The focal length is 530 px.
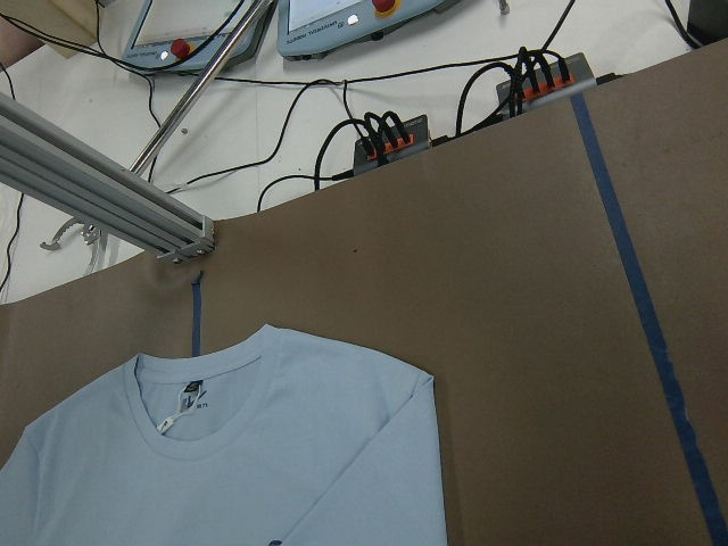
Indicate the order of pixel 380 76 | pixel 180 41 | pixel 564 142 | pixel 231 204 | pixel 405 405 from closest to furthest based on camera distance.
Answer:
pixel 405 405 → pixel 564 142 → pixel 380 76 → pixel 231 204 → pixel 180 41

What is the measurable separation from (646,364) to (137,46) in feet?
3.002

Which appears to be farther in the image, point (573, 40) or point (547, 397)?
point (573, 40)

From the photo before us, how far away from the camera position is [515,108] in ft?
1.641

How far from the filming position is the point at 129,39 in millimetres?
972

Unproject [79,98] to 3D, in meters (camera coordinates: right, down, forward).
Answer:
(-0.542, -0.327, 0.993)

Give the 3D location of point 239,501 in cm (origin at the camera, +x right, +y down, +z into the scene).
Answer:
(-10.7, 19.5, 44.6)

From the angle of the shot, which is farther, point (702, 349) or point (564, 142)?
point (564, 142)

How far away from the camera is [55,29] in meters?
0.961

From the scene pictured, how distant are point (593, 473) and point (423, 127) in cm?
39.3

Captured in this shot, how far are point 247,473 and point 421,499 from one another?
0.160 metres

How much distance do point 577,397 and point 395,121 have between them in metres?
0.338

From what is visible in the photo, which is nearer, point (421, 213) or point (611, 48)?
point (421, 213)

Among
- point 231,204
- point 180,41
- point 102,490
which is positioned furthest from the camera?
point 180,41

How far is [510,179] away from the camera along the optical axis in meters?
0.440

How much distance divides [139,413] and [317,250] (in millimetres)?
245

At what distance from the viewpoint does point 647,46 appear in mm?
534

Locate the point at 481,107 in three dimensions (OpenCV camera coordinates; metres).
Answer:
(0.130, -0.183, 0.587)

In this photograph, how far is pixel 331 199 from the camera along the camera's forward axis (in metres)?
0.512

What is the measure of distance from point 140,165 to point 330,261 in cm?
44.5

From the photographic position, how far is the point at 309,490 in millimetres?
422

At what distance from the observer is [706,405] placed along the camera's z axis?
1.081ft

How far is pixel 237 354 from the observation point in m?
0.500
